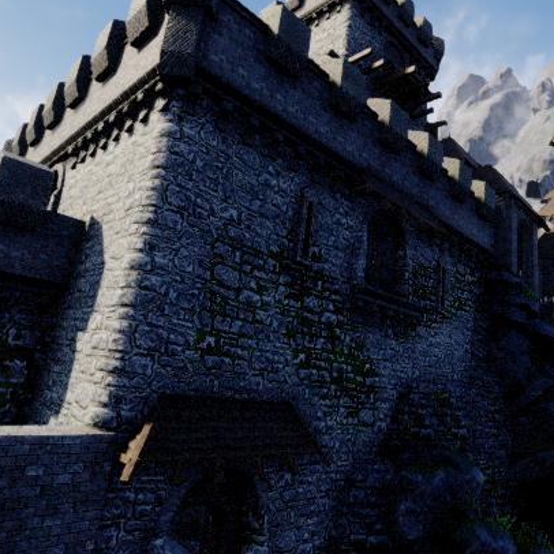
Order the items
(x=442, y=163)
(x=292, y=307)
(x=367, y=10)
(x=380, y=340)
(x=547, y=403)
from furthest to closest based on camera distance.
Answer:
(x=367, y=10), (x=547, y=403), (x=442, y=163), (x=380, y=340), (x=292, y=307)

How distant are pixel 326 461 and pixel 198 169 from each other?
30.1ft

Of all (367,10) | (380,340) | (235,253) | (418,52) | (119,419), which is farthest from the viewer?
(418,52)

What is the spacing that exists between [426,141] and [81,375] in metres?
16.2

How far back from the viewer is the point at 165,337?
436 inches

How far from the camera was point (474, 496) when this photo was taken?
1584 cm

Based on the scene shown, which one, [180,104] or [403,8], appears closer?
[180,104]

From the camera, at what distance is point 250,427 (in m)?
12.1

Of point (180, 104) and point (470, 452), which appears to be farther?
point (470, 452)

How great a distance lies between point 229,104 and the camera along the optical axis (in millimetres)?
12258

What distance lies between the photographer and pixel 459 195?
68.5ft

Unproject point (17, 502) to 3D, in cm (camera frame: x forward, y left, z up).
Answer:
(883, 488, -422)

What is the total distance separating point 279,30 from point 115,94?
5679 mm

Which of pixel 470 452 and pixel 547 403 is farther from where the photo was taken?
pixel 547 403

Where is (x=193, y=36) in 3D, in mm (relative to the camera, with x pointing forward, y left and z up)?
(11283, 2208, 6395)

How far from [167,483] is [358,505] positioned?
723 cm

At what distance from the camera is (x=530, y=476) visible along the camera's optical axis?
22004mm

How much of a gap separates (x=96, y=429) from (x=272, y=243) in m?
6.75

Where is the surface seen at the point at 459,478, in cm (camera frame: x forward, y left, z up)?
(1555, -644, -703)

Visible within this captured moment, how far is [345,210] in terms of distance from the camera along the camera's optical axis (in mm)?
16030

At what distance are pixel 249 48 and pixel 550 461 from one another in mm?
23355

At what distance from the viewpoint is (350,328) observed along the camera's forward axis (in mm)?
15827

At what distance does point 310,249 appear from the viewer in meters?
14.5
